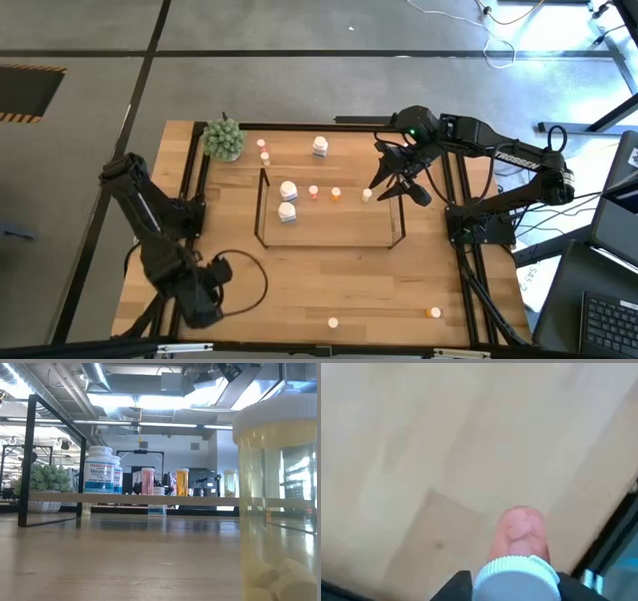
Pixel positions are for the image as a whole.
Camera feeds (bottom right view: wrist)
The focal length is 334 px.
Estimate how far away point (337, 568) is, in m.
0.27
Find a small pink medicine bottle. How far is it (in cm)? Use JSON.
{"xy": [518, 533], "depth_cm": 13.6}
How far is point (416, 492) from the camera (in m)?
0.25
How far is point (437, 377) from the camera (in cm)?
22.5
